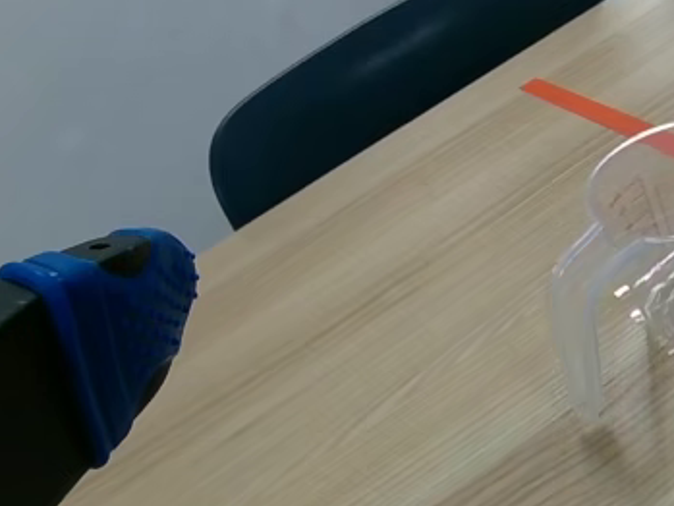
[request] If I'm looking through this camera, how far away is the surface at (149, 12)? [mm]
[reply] It's about 1239 mm away.
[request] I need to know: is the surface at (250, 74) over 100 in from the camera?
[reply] No.
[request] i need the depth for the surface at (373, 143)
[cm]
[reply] 74.0 cm.
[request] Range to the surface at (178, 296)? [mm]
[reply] Close to 111 mm.
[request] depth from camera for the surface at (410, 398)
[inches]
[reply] The camera is 16.9 in from the surface at (410, 398).
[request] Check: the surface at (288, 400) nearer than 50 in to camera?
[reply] Yes.
